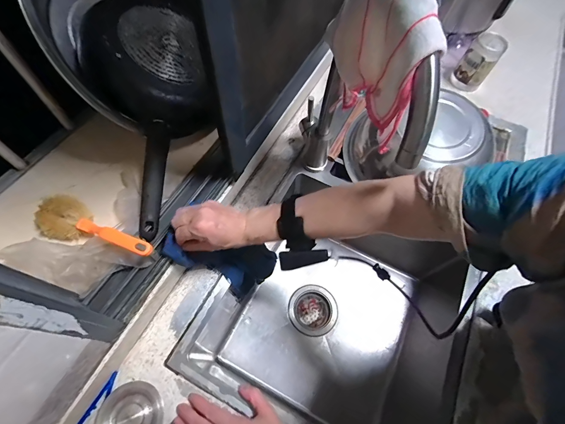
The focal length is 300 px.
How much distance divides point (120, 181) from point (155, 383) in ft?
1.115

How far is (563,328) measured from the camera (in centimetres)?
23.8

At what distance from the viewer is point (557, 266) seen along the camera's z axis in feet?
0.698

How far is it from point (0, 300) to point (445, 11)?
1150mm

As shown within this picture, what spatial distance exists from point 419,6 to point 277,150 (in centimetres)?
40.8

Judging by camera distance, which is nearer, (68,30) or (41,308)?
(41,308)

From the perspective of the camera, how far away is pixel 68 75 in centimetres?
39.7

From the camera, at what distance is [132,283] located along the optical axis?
1.405 ft

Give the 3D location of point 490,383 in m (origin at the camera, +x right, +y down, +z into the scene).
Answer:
(0.305, 0.252, 0.437)

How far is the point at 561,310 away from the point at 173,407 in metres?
0.455

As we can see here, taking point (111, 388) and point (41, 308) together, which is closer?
point (41, 308)

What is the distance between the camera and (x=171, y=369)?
436 millimetres

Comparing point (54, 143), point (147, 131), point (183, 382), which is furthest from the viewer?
point (54, 143)

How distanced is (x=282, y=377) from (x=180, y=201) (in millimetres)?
404

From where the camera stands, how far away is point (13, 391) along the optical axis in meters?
0.396

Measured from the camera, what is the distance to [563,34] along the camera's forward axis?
1.135 m

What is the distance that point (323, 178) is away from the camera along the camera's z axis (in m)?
0.621

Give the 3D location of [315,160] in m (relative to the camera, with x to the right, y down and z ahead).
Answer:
(0.067, -0.105, 0.605)

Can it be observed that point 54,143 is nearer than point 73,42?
No

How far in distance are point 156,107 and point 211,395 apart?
0.458 meters

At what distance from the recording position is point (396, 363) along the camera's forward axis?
60.9 centimetres

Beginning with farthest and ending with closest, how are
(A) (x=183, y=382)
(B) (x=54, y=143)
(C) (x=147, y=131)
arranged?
(B) (x=54, y=143) → (C) (x=147, y=131) → (A) (x=183, y=382)

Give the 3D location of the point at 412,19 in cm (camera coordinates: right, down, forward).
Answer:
(11.0, -16.4, 25.3)
